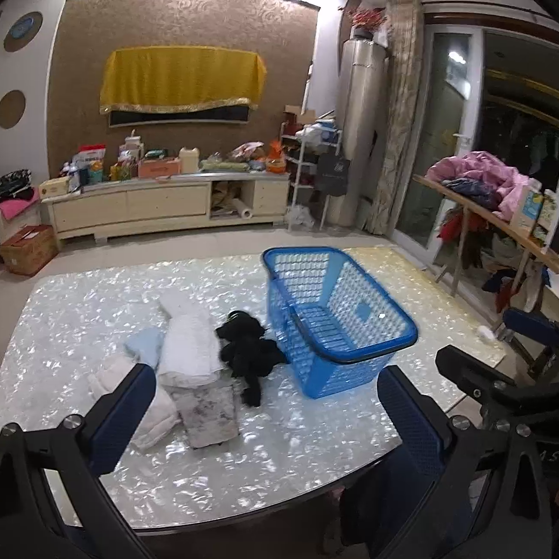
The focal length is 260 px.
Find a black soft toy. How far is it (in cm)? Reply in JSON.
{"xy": [252, 356], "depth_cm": 38.7}
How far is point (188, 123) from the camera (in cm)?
160.6
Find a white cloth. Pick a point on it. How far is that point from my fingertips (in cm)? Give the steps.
Where the fingertips would meet: at (264, 356), depth ≈ 13.1 cm
White cloth: at (190, 357), depth ≈ 38.5 cm
Ahead = object depth - fingertip depth = 38.5 - 13.1 = 25.4 cm
Right of the fingertips ≈ -11.4 cm
Down from the fingertips ≈ 7.3 cm
Distance = √(ahead² + right² + down²) = √(25.4² + (-11.4)² + 7.3²) = 28.8 cm
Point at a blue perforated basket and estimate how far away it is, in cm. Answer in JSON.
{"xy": [338, 327], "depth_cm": 52.4}
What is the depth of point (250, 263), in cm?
70.3
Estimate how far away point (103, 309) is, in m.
0.482
